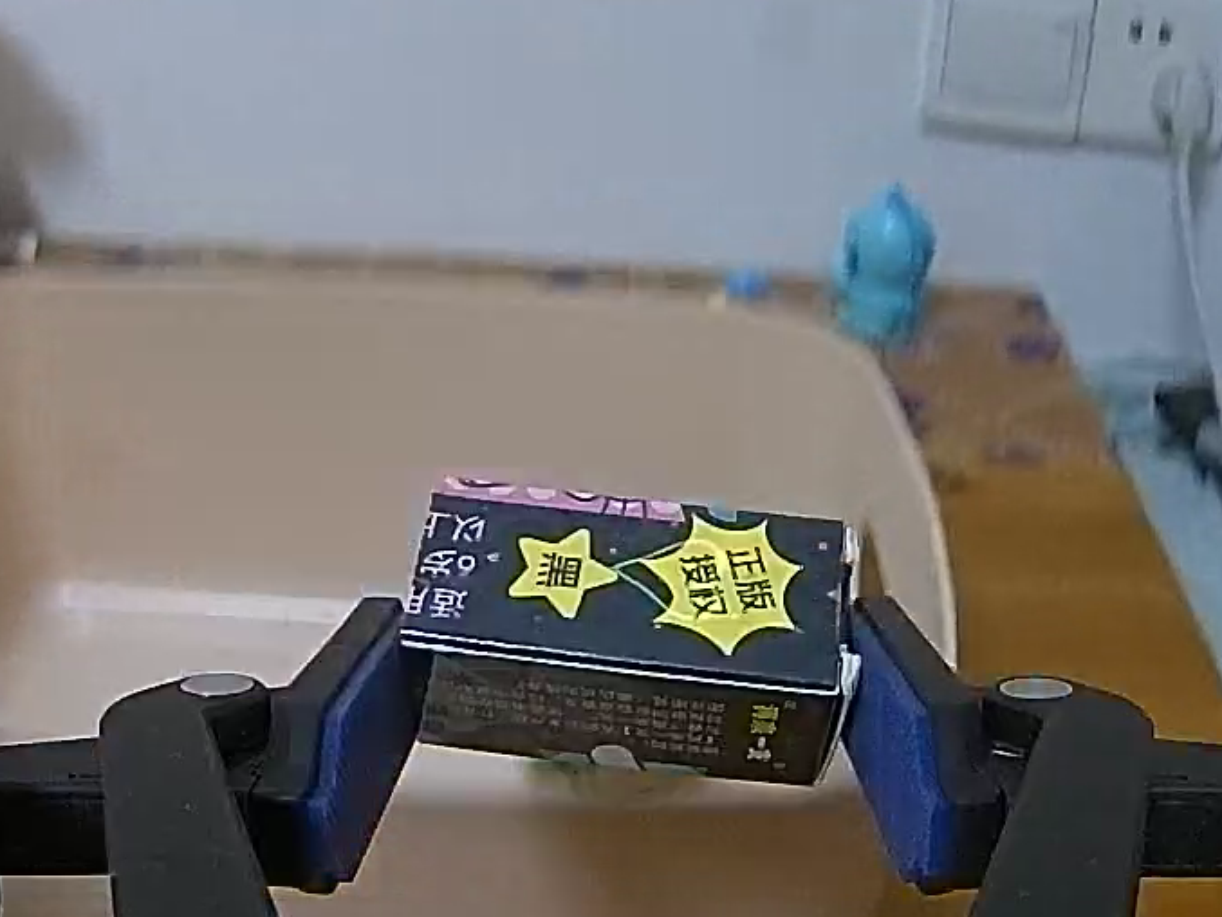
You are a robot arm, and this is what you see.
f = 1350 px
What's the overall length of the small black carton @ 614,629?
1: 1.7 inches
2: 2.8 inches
1
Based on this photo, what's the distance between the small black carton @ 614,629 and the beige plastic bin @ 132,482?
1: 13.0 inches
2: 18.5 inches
1
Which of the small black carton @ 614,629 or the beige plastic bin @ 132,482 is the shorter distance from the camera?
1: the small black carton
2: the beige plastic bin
1
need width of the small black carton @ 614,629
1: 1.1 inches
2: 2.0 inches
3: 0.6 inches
1
